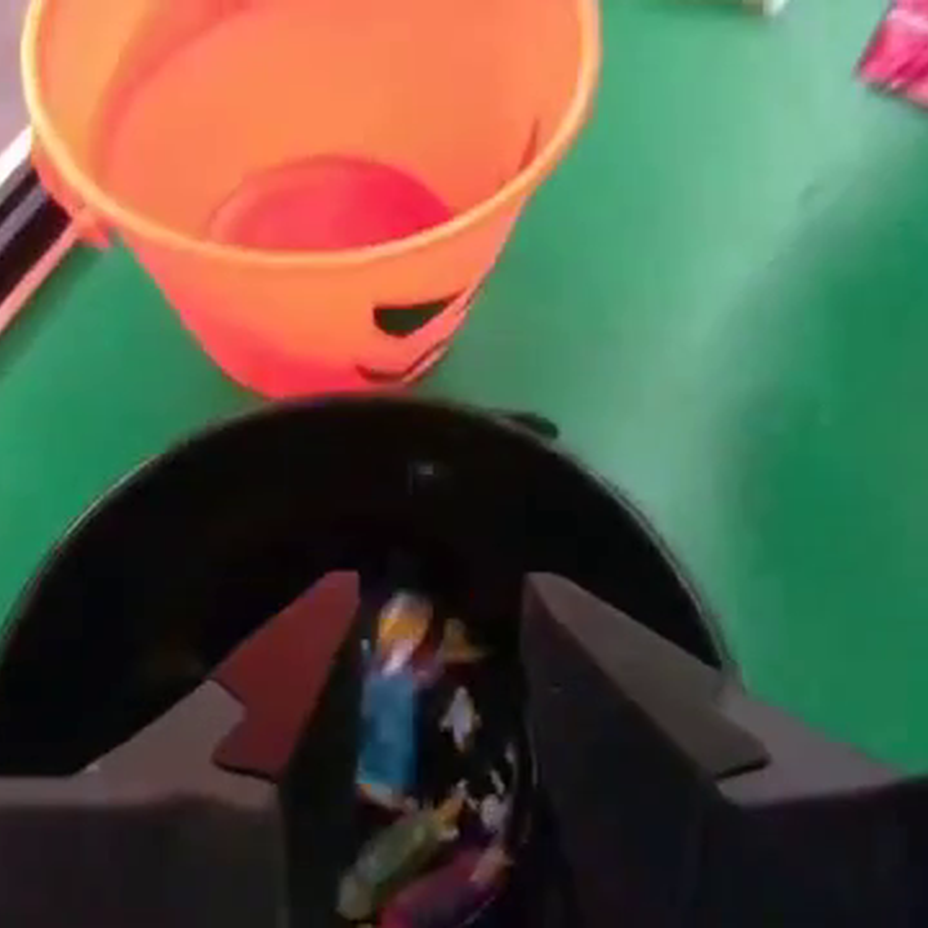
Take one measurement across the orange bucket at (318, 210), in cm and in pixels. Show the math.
Physical size ≈ 11.3 cm
Opposite edges: (55, 198), (527, 198)
Size in the image = 527 - 55 = 472 px
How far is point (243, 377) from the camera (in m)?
0.29
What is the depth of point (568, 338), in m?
0.31
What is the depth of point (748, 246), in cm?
32.8
